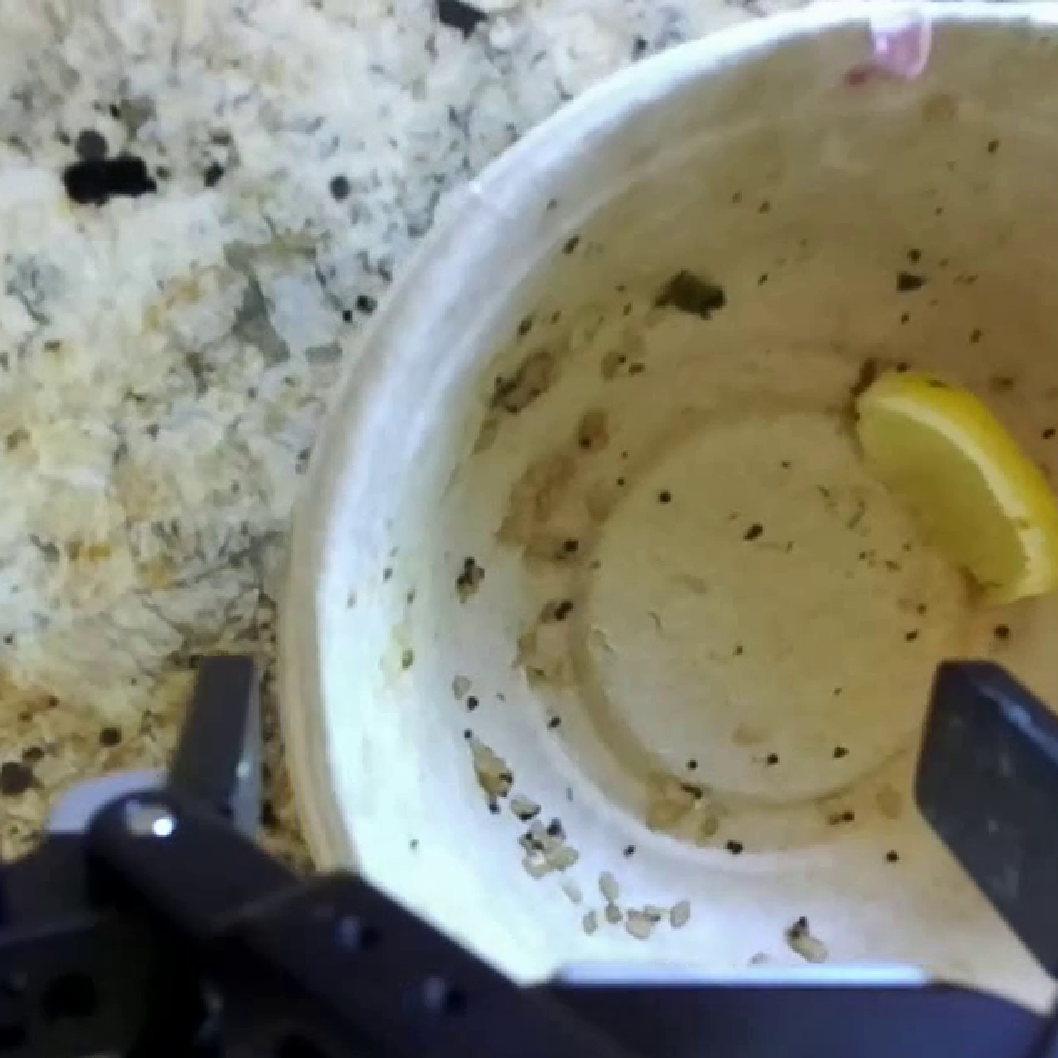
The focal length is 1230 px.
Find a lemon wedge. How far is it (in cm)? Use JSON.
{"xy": [965, 484], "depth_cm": 24.2}
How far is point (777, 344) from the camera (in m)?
0.250
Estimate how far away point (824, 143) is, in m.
0.208
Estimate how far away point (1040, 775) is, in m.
0.138
